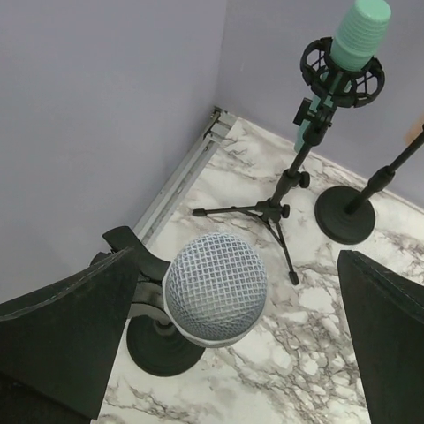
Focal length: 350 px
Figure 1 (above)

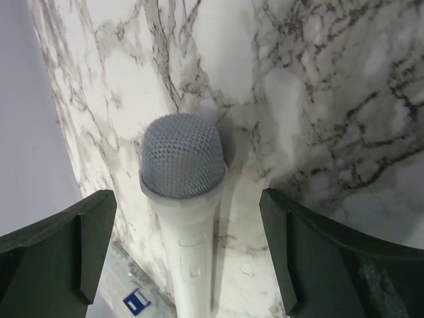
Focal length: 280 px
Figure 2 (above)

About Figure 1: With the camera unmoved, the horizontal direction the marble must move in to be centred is left.
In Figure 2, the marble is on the right.
